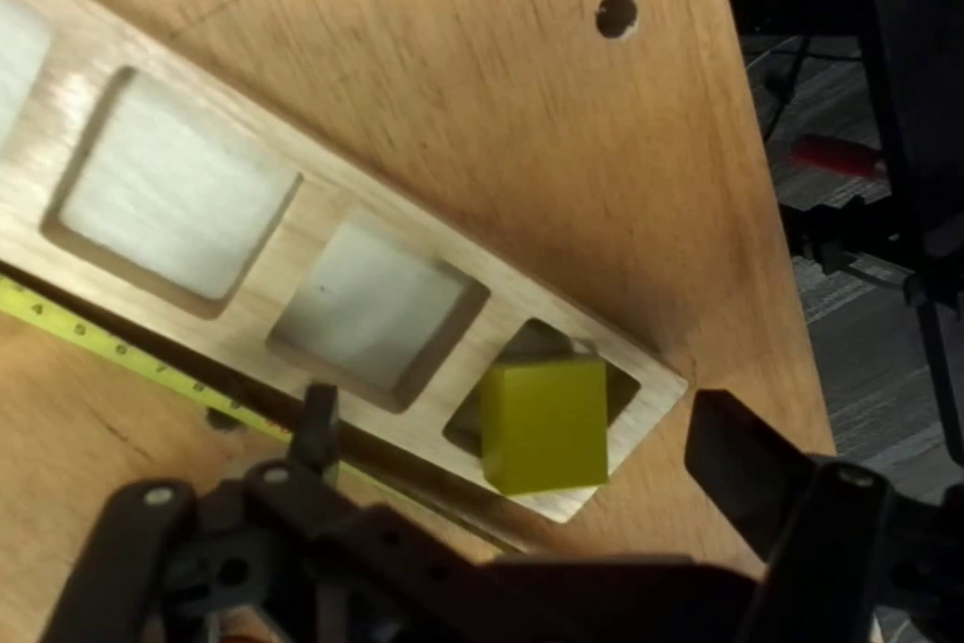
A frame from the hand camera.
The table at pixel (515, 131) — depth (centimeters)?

15.1 centimeters from the camera.

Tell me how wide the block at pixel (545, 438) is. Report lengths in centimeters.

My estimate is 3.0 centimeters.

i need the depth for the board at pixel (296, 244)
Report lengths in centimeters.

About 14.0 centimeters.

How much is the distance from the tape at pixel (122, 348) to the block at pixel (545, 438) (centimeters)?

10.2 centimeters or so.

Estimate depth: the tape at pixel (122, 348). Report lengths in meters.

Around 0.154 meters.

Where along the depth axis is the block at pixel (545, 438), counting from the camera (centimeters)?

The block at pixel (545, 438) sits about 15.8 centimeters away.

